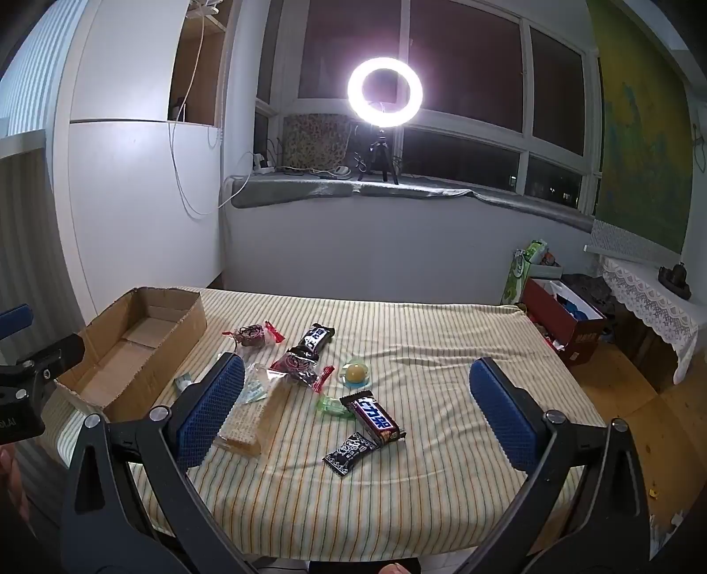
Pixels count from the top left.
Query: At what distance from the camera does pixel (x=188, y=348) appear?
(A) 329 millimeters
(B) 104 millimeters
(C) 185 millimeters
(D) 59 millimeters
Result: (A) 329 millimeters
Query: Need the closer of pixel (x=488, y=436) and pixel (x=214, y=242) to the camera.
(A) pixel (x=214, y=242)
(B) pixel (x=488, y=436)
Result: (B) pixel (x=488, y=436)
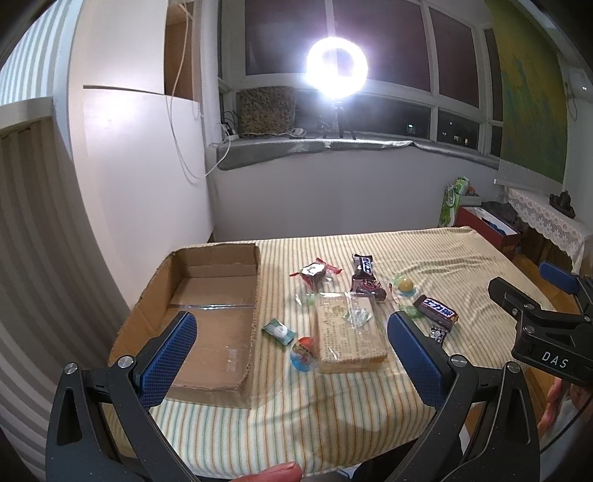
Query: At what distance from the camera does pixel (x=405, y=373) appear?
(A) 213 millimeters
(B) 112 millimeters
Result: (A) 213 millimeters
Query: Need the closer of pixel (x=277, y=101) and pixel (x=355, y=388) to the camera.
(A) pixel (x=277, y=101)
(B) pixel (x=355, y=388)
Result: (B) pixel (x=355, y=388)
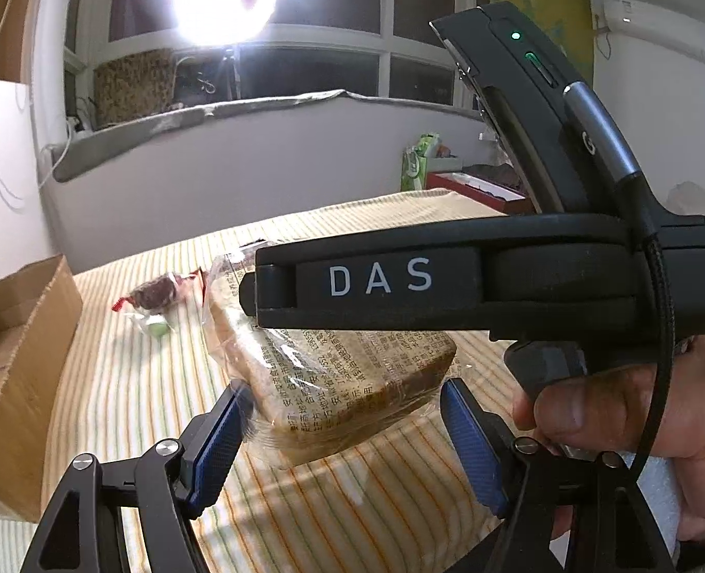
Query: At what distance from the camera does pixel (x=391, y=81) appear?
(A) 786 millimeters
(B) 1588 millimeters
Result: (B) 1588 millimeters
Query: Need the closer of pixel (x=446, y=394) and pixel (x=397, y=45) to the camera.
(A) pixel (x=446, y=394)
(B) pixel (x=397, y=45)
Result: (A) pixel (x=446, y=394)
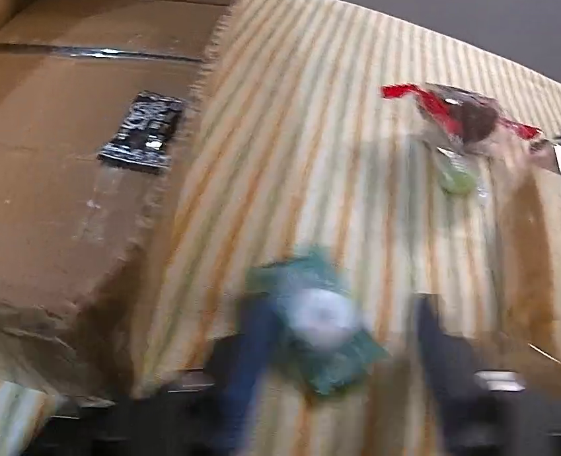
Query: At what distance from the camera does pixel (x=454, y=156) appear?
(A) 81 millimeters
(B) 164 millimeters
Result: (B) 164 millimeters
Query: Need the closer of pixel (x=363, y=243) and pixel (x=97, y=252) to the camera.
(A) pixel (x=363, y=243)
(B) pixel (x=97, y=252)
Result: (B) pixel (x=97, y=252)
